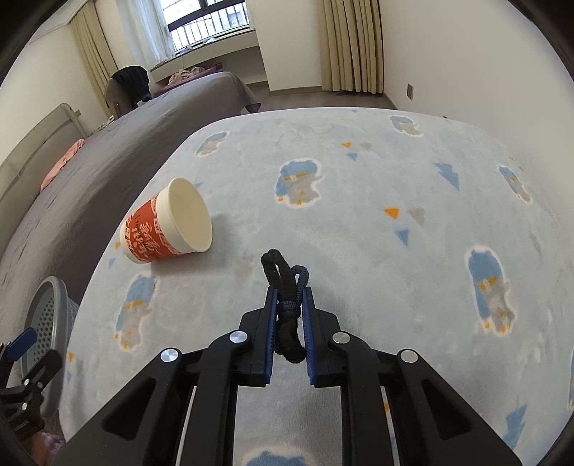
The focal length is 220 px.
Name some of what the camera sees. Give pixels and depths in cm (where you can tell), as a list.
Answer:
- blanket (359, 186): 22.3 cm
- cup (166, 222): 15.7 cm
- black cord (287, 287)

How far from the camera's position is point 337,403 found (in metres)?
0.12

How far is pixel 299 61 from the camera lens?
146.0 cm

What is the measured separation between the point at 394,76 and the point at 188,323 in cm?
176.9

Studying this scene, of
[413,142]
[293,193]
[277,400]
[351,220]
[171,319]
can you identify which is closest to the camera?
[277,400]

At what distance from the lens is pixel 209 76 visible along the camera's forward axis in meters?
0.88

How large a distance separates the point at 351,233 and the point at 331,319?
0.376 feet

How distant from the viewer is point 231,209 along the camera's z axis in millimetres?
235

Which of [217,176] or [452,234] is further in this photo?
[217,176]

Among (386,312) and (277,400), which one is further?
(386,312)

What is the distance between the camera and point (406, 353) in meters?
0.06

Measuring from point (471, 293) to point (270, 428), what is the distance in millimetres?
187

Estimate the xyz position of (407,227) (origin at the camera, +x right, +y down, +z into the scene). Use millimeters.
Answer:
(110, -16, 184)

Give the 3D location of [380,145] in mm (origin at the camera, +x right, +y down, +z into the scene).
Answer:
(130, -140, 267)

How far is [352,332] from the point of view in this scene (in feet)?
0.47

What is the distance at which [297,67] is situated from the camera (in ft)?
4.99

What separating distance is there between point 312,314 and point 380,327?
0.253 feet

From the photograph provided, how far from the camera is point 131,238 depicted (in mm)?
167
